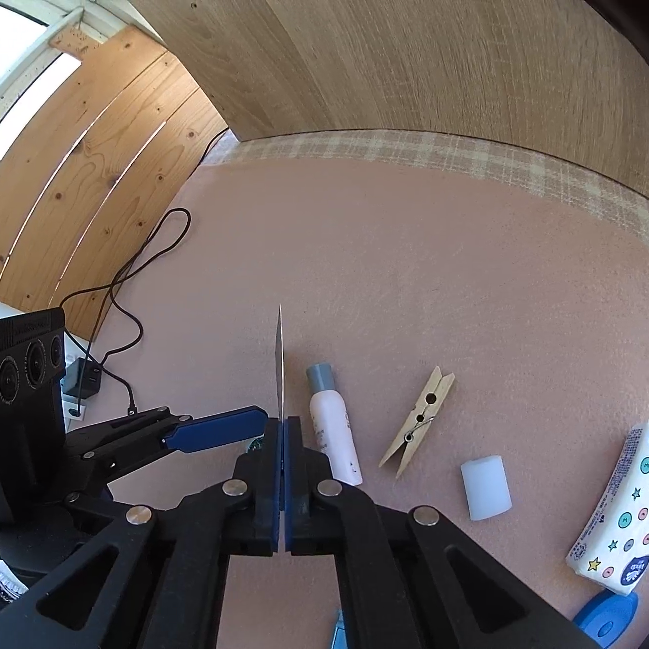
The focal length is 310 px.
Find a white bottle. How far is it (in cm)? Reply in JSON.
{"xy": [333, 425], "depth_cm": 15.7}
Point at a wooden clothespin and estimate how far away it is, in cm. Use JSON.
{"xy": [418, 422], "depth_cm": 13.9}
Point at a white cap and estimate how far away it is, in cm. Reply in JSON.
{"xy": [486, 487], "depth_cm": 10.8}
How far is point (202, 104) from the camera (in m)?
0.367
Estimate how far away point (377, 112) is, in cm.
20.9
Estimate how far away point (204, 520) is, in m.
0.065
